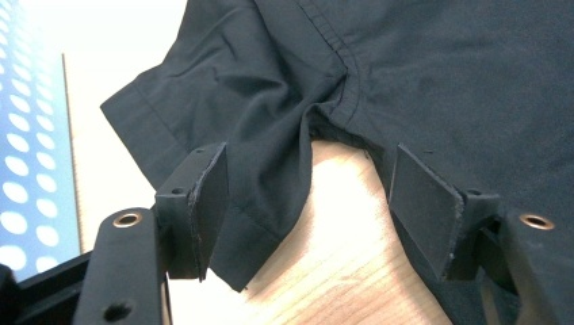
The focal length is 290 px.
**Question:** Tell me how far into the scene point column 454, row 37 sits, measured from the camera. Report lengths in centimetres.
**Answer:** 16.0 centimetres

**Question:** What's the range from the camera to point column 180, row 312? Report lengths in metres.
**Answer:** 0.122 metres

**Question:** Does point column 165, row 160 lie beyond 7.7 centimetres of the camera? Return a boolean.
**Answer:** true

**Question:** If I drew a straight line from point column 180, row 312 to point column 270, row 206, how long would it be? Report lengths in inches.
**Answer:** 2.3 inches

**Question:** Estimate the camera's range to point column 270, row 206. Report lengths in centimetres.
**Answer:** 12.0 centimetres

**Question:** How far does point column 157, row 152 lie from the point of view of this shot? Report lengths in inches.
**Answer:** 6.4 inches

